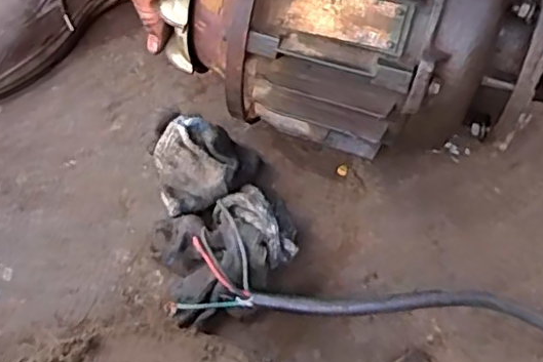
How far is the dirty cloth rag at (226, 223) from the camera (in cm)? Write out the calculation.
Edge pixels: (171, 109), (232, 301)
Actual size: about 14.7 cm
Size in the image = sqrt((232 - 171)^2 + (301 - 109)^2) = 201 px
Focal length: about 610 px
Distance from the camera = focal length * actual size / size in the image = 610 * 14.7 / 201 = 44.6 cm
